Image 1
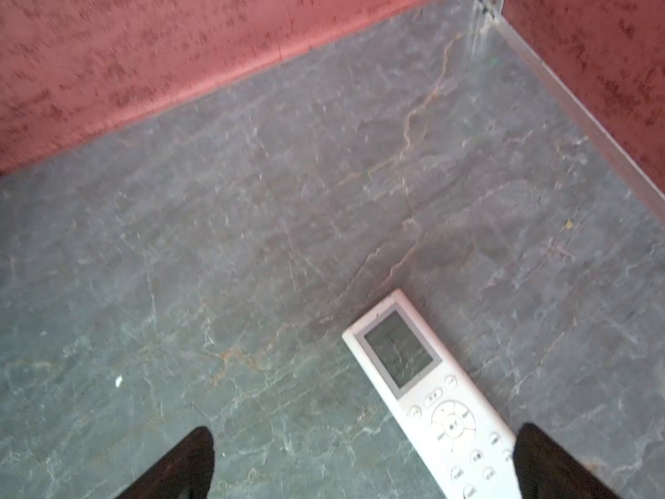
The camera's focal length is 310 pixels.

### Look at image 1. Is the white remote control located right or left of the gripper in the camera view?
Right.

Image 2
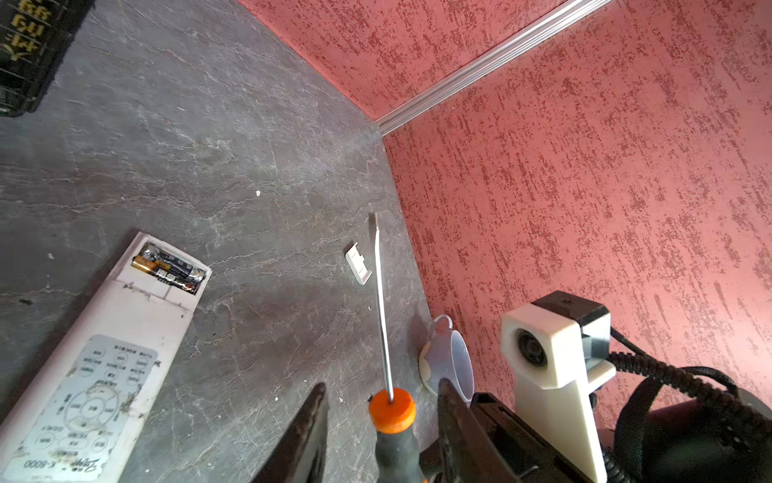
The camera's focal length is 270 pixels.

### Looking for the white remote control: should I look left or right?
Left.

